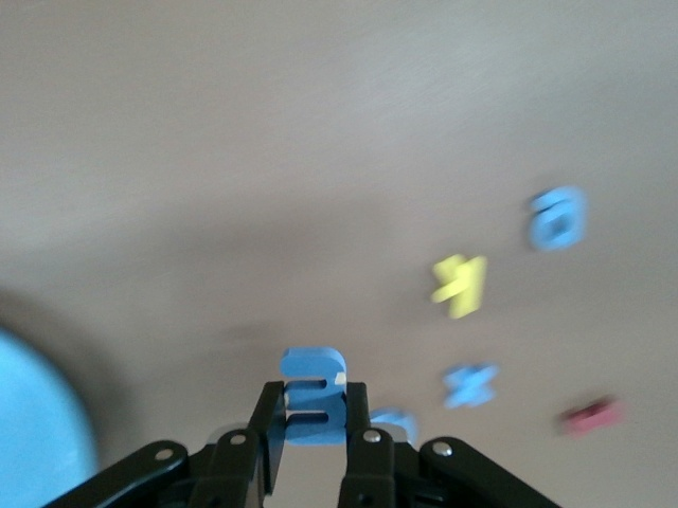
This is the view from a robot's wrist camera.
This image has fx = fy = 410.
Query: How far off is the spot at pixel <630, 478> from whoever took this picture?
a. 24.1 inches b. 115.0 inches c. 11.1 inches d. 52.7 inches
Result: c
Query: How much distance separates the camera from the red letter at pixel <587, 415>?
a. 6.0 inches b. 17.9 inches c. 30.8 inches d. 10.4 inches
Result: d
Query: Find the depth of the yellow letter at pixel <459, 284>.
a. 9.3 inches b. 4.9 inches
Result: a
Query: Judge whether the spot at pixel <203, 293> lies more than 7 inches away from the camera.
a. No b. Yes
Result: b
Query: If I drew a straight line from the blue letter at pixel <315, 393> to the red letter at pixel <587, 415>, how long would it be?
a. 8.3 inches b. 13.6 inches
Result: a
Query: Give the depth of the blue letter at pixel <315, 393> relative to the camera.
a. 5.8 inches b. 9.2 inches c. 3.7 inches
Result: a
